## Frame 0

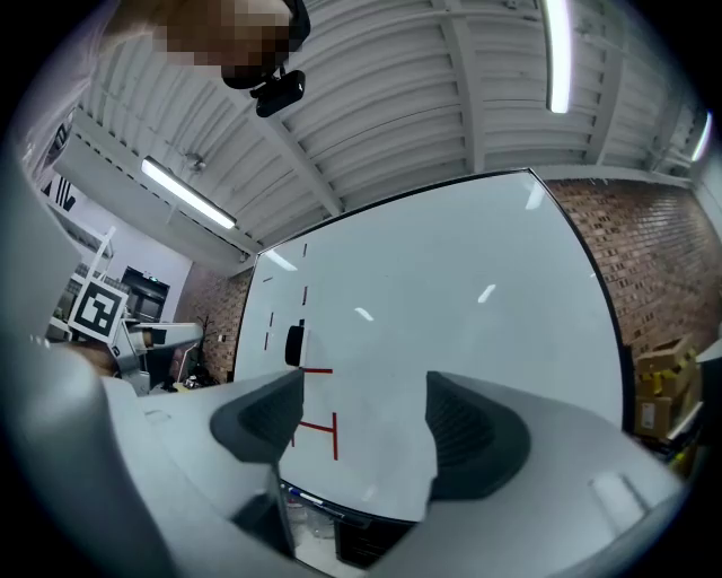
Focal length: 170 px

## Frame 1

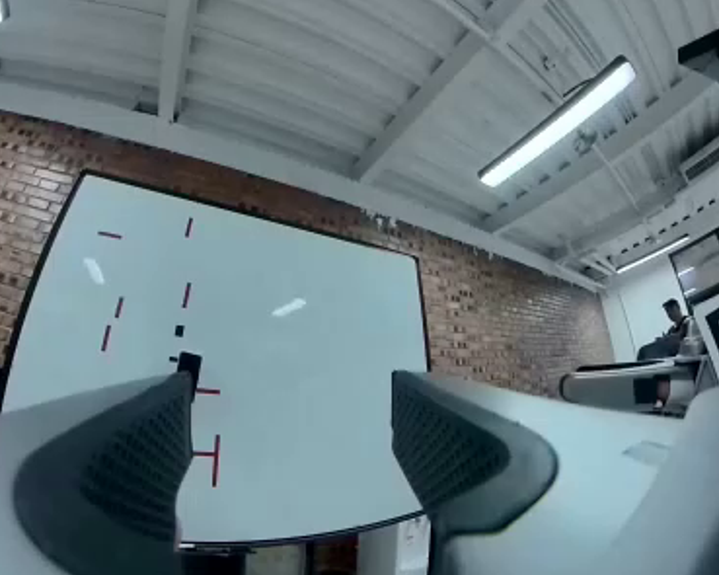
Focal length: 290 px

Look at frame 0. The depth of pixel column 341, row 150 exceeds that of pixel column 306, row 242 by 28 in.
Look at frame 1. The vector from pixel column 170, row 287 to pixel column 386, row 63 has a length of 69 in.
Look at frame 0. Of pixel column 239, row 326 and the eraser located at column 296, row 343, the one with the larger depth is pixel column 239, row 326.
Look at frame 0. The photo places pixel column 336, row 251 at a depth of 22 in.
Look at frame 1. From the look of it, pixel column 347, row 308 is 36 in from the camera.
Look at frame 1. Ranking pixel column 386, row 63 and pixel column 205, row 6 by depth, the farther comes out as pixel column 386, row 63.
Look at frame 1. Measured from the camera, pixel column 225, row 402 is 25 in away.
